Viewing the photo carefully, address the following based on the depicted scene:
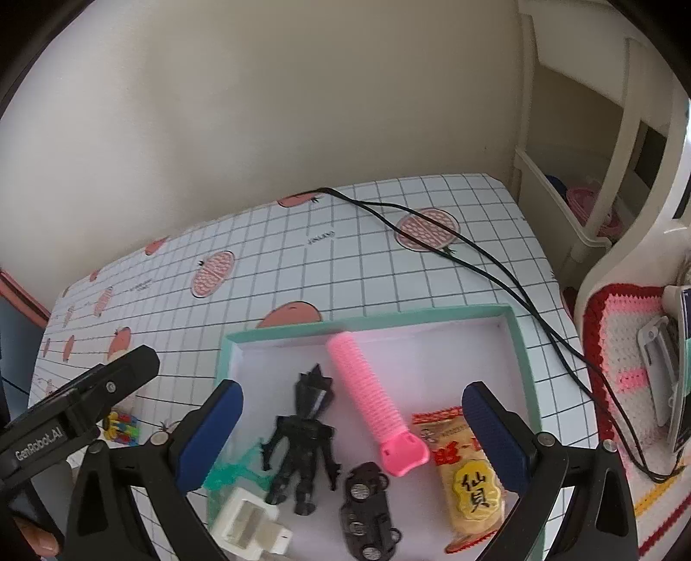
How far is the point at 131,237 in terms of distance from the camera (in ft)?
1.528

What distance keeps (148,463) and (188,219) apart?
1.740ft

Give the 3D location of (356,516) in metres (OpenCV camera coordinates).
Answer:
(0.003, 0.123, 0.118)

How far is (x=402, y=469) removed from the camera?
12.7cm

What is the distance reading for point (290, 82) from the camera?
255 mm

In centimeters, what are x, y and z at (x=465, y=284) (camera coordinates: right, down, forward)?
(10.0, -1.7, 21.6)

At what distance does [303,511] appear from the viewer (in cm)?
13.3

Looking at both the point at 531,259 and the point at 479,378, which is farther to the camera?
the point at 531,259

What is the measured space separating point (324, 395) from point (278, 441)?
0.049 meters

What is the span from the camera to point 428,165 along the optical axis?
36.2 centimetres

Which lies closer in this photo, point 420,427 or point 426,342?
point 420,427

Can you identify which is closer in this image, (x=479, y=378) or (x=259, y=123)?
(x=479, y=378)

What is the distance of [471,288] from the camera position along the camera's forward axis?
0.699 ft

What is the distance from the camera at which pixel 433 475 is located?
14.3cm

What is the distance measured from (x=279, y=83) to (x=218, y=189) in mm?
221

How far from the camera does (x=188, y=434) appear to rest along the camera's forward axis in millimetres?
63

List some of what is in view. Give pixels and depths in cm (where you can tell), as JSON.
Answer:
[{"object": "black cable", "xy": [507, 272]}, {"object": "white clip", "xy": [251, 524]}, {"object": "crocheted cushion", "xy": [626, 341]}, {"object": "small colourful toy", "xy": [123, 427]}, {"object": "snack packet", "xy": [469, 471], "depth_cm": 12.1}, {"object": "teal-rimmed box", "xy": [525, 345]}]

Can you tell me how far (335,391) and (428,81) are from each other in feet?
1.242
